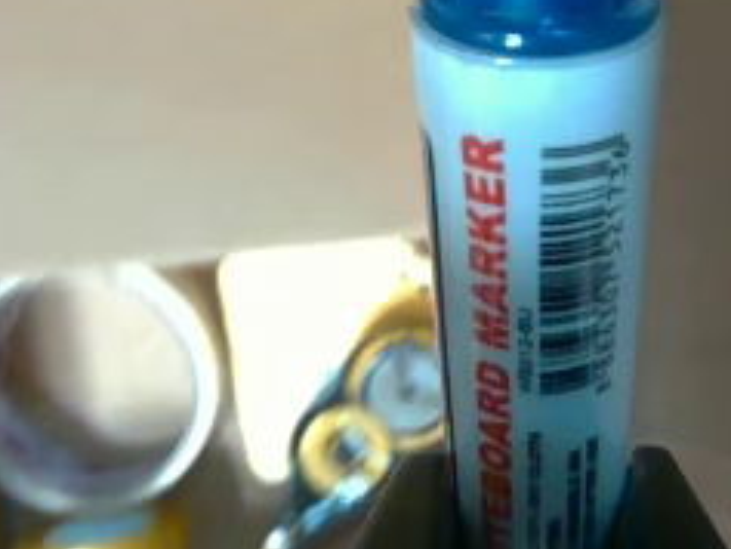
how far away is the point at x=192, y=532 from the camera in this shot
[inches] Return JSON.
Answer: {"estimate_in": 15.1}
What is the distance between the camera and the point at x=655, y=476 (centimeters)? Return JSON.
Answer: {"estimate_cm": 8.3}
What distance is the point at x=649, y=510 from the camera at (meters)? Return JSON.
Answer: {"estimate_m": 0.077}
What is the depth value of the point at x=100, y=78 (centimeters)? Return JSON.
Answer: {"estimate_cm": 28.0}
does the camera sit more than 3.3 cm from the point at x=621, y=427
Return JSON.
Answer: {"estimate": true}
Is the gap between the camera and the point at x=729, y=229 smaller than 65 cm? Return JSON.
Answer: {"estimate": true}
